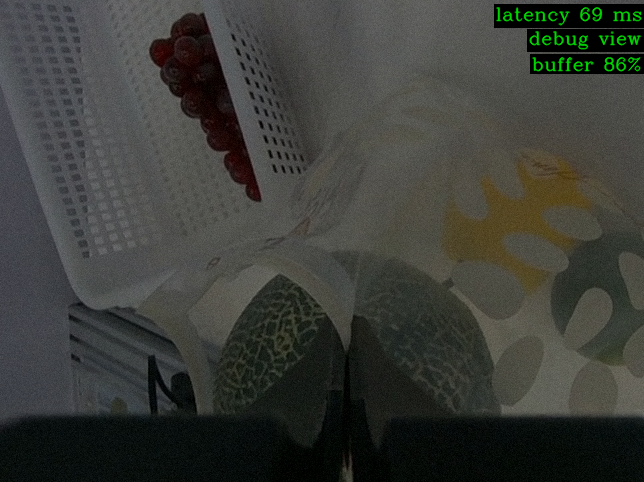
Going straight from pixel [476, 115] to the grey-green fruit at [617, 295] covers 0.146 m.
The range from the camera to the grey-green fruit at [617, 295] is 0.269 m.
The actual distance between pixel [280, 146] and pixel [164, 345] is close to 0.326 m.
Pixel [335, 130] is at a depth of 0.413 m.
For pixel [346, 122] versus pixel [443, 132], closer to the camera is pixel [443, 132].
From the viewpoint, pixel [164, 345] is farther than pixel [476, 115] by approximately 0.251 m.
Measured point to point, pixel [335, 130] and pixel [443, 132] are 0.108 m apart.
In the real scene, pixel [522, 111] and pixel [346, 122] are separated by 0.135 m, point to point.
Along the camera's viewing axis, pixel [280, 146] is 0.371 m out.
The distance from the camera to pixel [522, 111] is 0.331 m.
